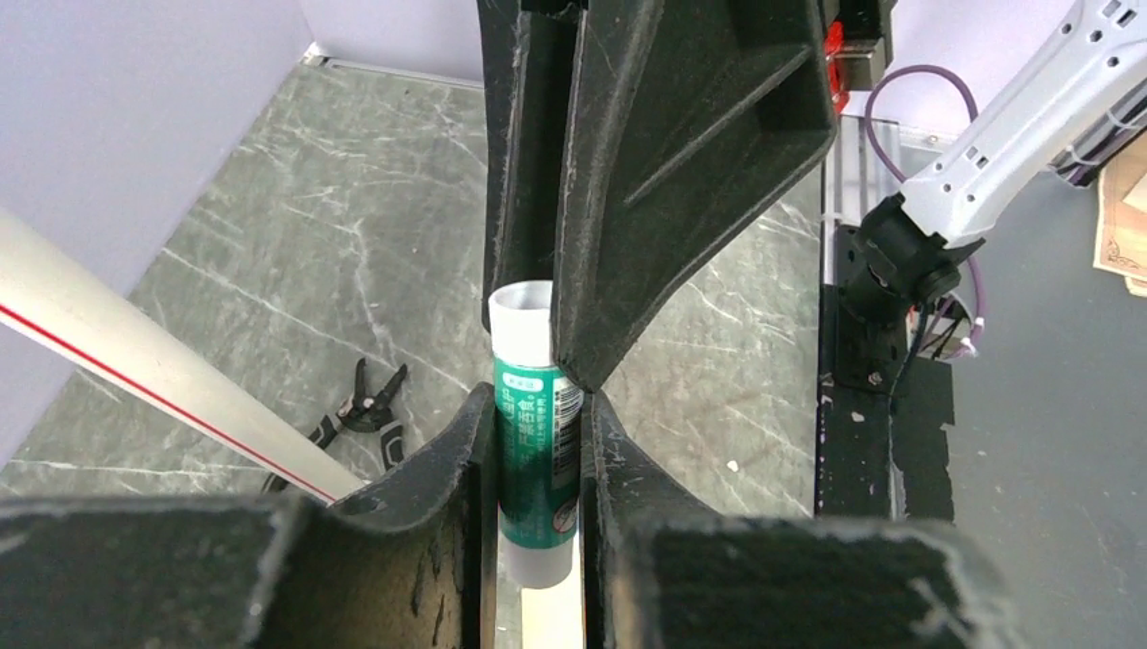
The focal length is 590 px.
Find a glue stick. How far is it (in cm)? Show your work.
Pixel: (539, 398)
Edge pixels: (498, 436), (577, 432)
Span in the image = sqrt((577 - 498)^2 + (436 - 432)^2) = 79 px
Real span ≈ 1.5 cm
Distance = focal length * real span / span in the image = 590 * 1.5 / 79 = 11.2 cm
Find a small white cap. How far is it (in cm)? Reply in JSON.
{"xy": [539, 568], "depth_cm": 4.5}
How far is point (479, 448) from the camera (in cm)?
10.2
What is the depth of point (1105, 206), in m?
0.672
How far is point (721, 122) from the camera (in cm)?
11.2
